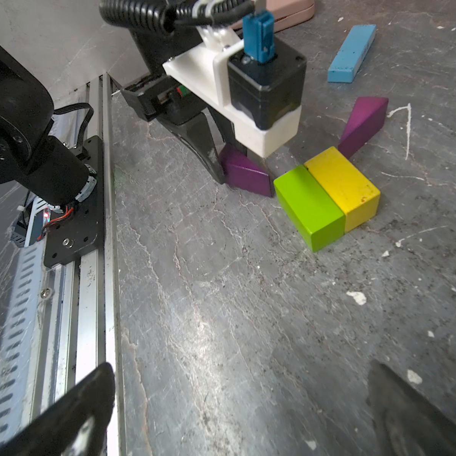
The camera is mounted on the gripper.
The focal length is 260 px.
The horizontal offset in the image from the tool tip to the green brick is 0.051 m to the right.
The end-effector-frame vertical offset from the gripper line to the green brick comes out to 0.011 m up.
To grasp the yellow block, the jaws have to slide right.
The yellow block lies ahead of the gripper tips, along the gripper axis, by 0.121 m.
